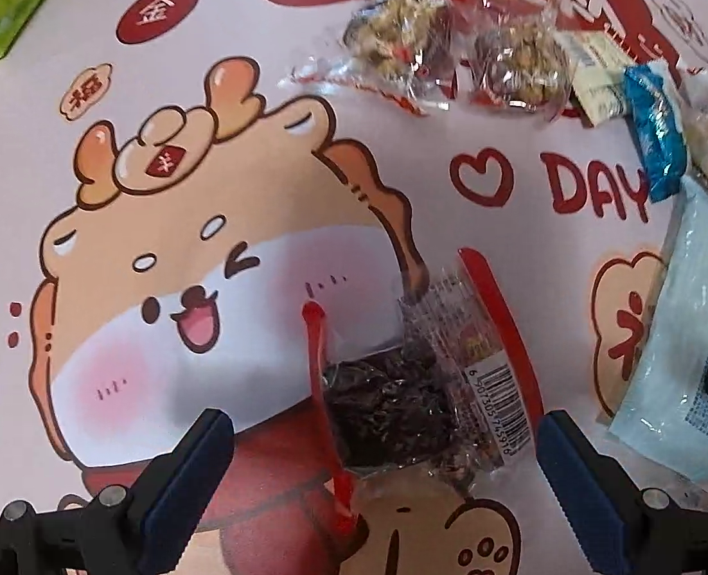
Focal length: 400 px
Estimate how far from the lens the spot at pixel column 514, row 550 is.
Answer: 12.2 cm
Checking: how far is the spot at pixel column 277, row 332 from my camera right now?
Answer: 13.7 cm
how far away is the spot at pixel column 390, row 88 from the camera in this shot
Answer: 14.4 cm
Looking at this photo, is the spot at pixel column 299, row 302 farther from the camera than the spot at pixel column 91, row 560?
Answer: Yes
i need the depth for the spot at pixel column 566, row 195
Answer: 15.5 cm
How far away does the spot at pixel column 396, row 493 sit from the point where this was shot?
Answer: 12.7 cm
